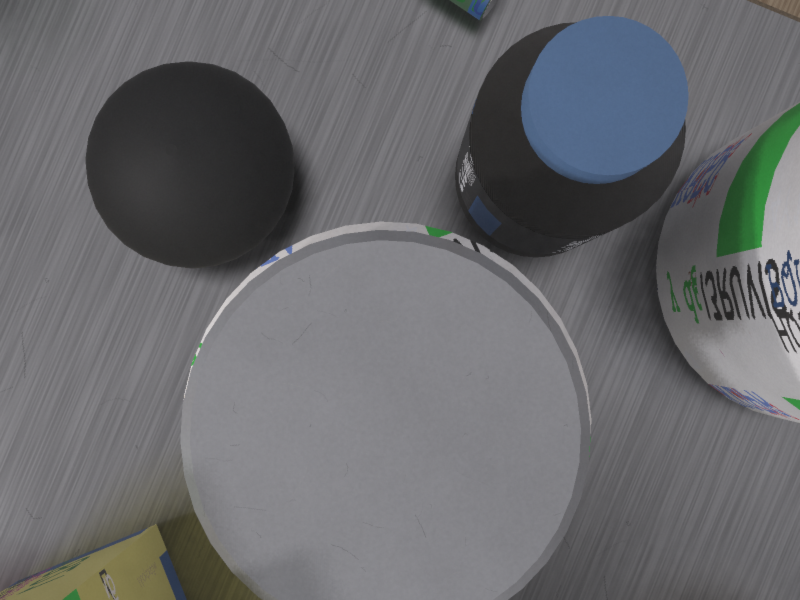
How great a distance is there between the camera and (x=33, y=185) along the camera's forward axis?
332 millimetres

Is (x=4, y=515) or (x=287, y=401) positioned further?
(x=4, y=515)

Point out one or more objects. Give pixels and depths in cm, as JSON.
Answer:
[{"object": "ball", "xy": [189, 164], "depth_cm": 27.8}, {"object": "bottle", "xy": [572, 135], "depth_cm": 21.7}]

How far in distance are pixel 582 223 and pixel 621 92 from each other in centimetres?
3.8

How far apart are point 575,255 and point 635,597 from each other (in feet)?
0.323

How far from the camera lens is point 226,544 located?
0.658ft

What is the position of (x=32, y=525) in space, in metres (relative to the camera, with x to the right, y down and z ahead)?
(-0.104, 0.064, 0.329)

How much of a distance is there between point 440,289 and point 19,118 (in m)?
0.182

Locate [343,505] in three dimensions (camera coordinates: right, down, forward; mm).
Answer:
(-10, 36, 201)

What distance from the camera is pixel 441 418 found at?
201mm

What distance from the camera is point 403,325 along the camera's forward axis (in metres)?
0.201

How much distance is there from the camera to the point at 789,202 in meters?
0.216

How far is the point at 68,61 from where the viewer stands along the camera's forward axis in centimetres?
33.2

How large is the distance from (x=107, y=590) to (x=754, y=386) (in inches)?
6.25

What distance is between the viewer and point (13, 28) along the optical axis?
0.333 metres

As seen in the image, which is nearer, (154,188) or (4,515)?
(154,188)

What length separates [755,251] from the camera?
0.769 ft

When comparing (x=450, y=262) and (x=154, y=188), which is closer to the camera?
(x=450, y=262)
